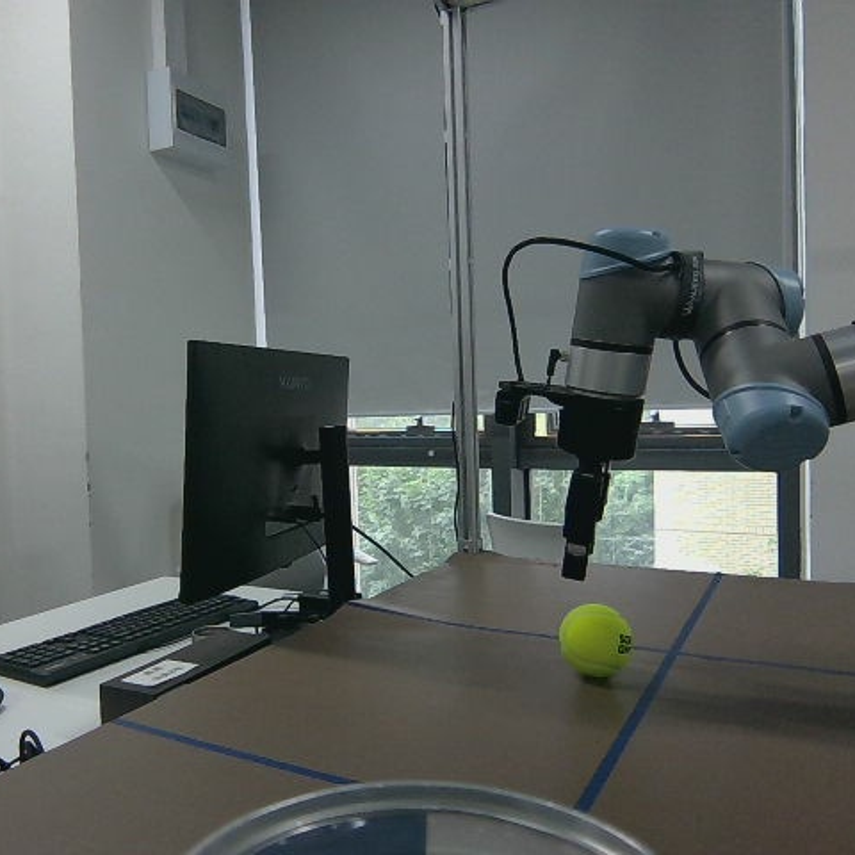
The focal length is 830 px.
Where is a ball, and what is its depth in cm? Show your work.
Pixel: (594, 633)
Edge pixels: (595, 604), (595, 677)
Apparent span = 677 - 604 = 73 px
True span ≈ 6.8 cm
Distance = focal length · true span / apparent span = 830 · 6.8 / 73 = 77.3 cm
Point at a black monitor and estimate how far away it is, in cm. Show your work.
Pixel: (266, 410)
Edge pixels: (268, 572), (275, 349)
Apparent span = √((275 - 268)² + (572 - 349)²) = 223 px
True span ≈ 31.3 cm
Distance = focal length · true span / apparent span = 830 · 31.3 / 223 = 116.5 cm
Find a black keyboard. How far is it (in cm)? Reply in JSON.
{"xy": [43, 663], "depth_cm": 114.4}
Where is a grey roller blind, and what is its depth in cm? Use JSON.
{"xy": [622, 111], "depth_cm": 239.1}
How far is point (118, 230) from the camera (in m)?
2.377
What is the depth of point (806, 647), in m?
0.863
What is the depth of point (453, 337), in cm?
137.2
